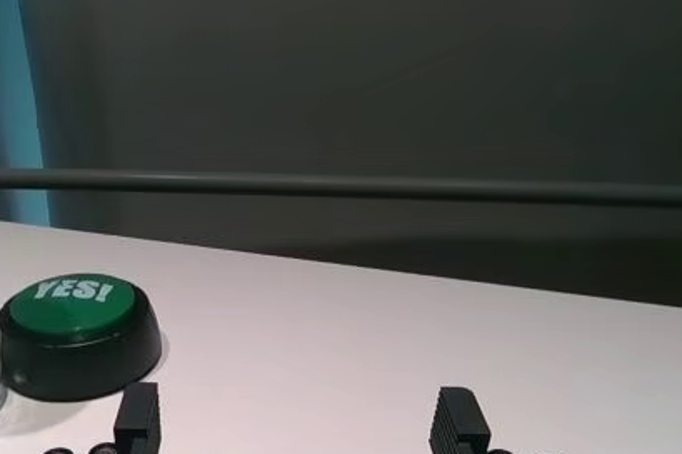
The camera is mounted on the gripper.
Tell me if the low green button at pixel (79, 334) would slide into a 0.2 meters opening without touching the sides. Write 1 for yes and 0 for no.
1
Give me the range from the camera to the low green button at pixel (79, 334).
315 millimeters
